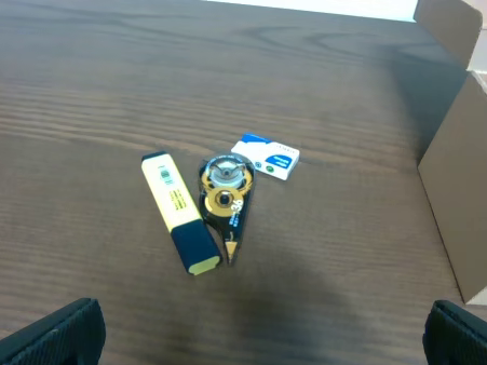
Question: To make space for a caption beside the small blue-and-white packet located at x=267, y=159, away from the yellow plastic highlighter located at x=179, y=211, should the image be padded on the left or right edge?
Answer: Right.

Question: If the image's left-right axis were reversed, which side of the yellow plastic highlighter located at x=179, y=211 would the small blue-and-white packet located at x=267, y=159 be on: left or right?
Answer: Left.

